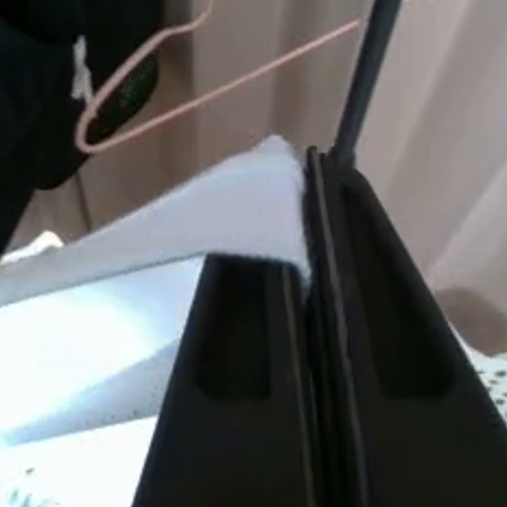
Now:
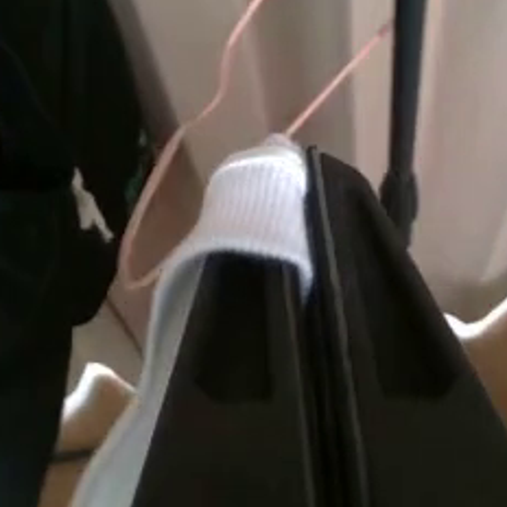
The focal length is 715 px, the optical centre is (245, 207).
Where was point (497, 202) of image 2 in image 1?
[448, 224]
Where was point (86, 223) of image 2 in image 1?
[76, 94]
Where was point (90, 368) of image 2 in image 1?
[45, 236]
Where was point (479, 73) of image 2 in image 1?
[468, 101]
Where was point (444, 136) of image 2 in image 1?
[421, 147]
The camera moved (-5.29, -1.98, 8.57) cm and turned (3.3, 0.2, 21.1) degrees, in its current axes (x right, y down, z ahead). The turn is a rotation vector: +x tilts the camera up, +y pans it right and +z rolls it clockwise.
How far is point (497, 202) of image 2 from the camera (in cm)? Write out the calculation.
In image 1: (448, 224)
Lens distortion: small
Without the rotation = (448, 224) rotated by (-3.3, -0.2, -21.1) degrees = (445, 191)
Shift in x = 445 - 497 = -52 px
Pixels from centre = 445 - 245 = 200 px
Depth = (focal length × move right - pixels from centre × move ahead) / shift = (715 × (-5.29) - 200 × 8.57) / (-52) = (-3782.35 - 1714) / (-52) = -5496.35 / (-52) = 105.7 cm
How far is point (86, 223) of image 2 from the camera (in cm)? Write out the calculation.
In image 1: (76, 94)
Lens distortion: small
Without the rotation = (76, 94) rotated by (-3.3, -0.2, -21.1) degrees = (52, 203)
Shift in x = 52 - 86 = -34 px
Pixels from centre = 52 - 245 = -193 px
Depth = (focal length × move right - pixels from centre × move ahead) / shift = (715 × (-5.29) - (-193) × 8.57) / (-34) = (-3782.35 - (-1654.01)) / (-34) = -2128.34 / (-34) = 62.6 cm
